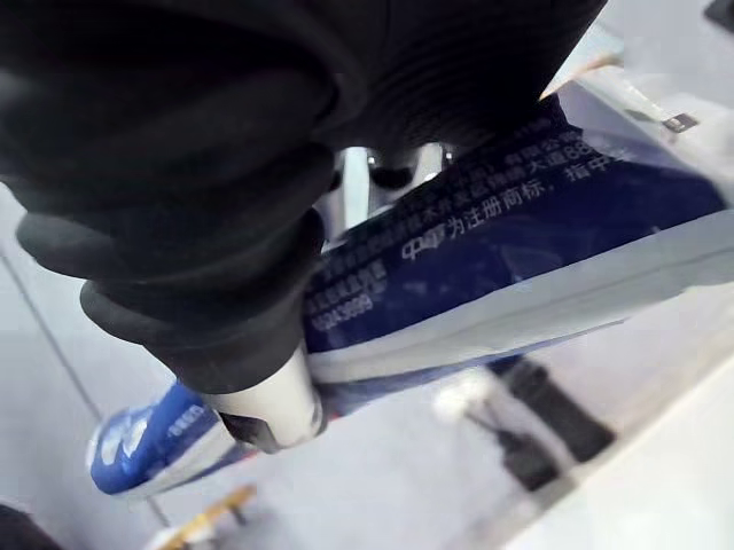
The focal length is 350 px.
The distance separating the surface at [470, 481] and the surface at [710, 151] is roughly forty-six centimetres.
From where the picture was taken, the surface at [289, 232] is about six centimetres away.
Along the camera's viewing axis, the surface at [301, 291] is seven centimetres out.
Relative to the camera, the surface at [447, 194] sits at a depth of nine centimetres.
